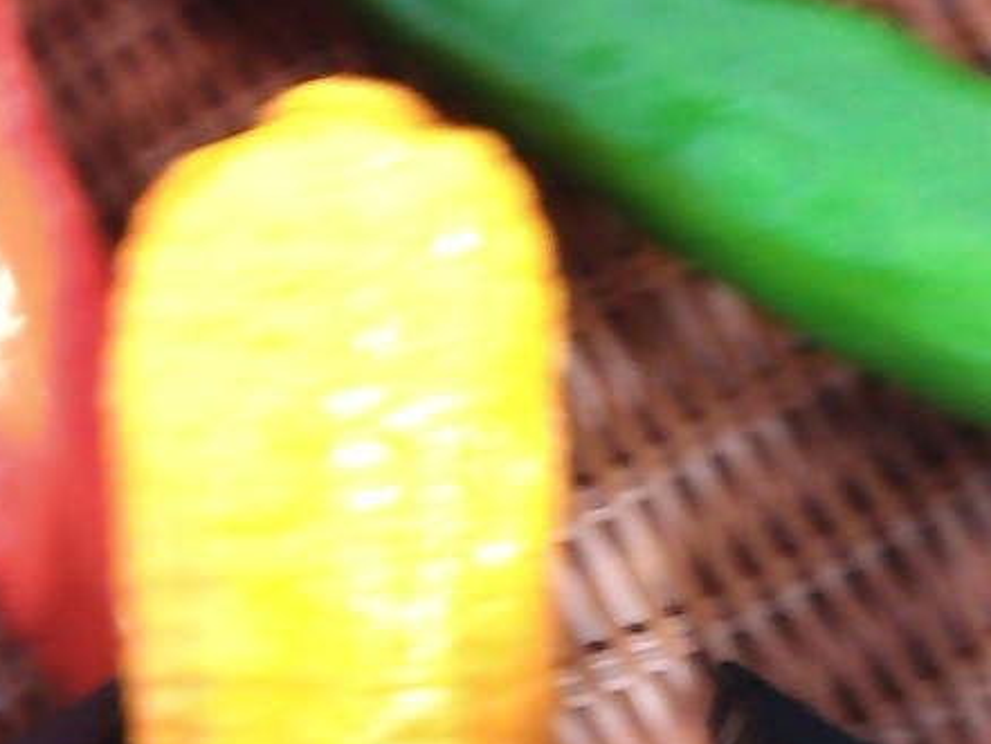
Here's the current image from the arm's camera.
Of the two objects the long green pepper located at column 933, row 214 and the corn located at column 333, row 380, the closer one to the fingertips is the corn.
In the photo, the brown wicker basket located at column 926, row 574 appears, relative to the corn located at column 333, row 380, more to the right.
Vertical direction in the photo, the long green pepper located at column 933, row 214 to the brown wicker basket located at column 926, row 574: down.
